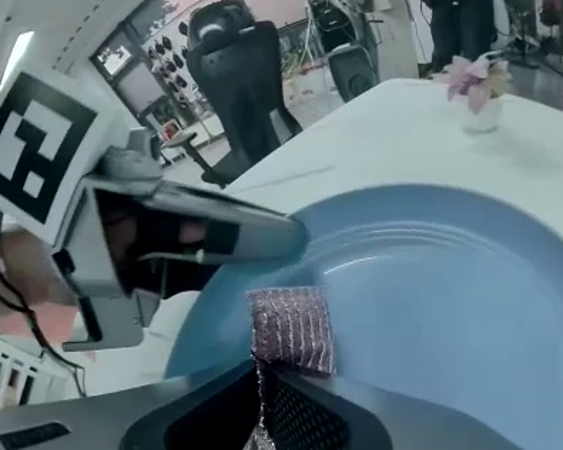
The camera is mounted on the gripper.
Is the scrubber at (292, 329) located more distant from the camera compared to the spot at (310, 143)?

no

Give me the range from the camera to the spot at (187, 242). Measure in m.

about 0.108 m

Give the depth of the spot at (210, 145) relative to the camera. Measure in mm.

about 3387 mm

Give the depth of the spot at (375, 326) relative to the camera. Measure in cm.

about 11.6 cm

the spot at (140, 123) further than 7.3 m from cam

no

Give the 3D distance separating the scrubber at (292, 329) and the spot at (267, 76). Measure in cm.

about 106.9 cm

